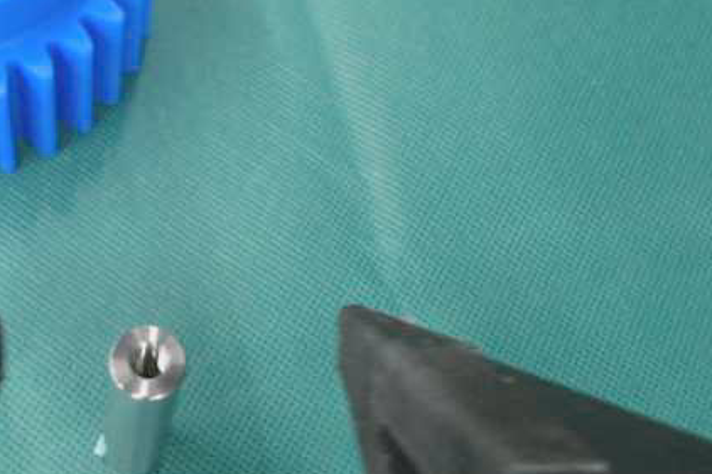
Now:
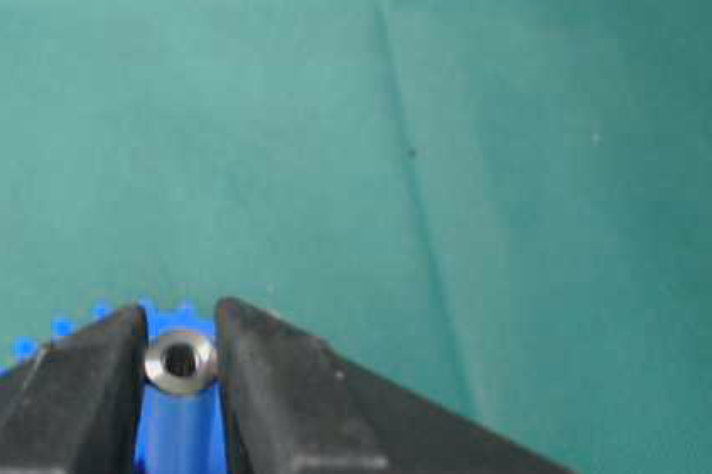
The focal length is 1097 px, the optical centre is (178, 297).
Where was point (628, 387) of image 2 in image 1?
out of view
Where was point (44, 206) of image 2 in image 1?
out of view
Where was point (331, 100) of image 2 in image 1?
out of view
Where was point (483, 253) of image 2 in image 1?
out of view
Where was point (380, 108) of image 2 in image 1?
out of view
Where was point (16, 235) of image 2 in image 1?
out of view
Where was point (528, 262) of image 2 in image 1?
out of view
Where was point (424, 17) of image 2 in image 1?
out of view
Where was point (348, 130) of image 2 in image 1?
out of view
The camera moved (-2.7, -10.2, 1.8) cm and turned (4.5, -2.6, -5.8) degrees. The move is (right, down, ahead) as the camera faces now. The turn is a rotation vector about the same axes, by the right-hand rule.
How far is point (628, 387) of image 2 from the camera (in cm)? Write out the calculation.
In image 1: out of view, so can't triangulate
Estimated depth: about 21.9 cm
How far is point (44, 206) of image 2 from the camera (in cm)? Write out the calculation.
In image 1: out of view, so can't triangulate
Estimated depth: about 22.5 cm
